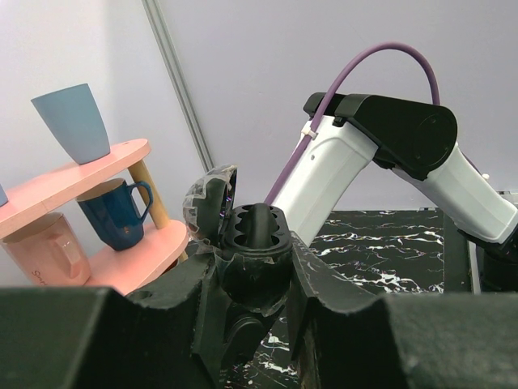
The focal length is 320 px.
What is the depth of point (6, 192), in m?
0.445
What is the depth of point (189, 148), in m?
1.018
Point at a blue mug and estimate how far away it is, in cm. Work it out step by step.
Position in the image: (108, 206)
Endpoints: (94, 229), (151, 192)
Apparent span = √((151 - 94)² + (229 - 192)²) = 68 px
Actual span ≈ 10.9 cm
Distance = focal length · actual span / apparent span = 320 · 10.9 / 68 = 51.3 cm
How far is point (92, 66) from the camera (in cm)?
73.7
